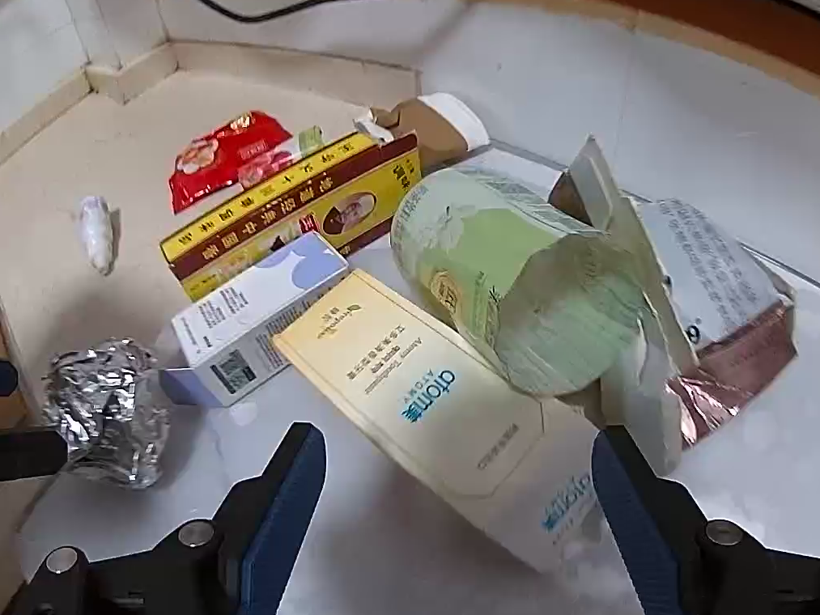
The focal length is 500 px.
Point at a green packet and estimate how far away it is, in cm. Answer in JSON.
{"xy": [533, 284], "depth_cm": 14.9}
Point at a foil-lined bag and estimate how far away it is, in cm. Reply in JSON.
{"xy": [105, 408], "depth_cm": 16.8}
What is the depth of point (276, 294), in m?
0.214
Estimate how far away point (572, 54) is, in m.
0.255
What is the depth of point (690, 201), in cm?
27.4
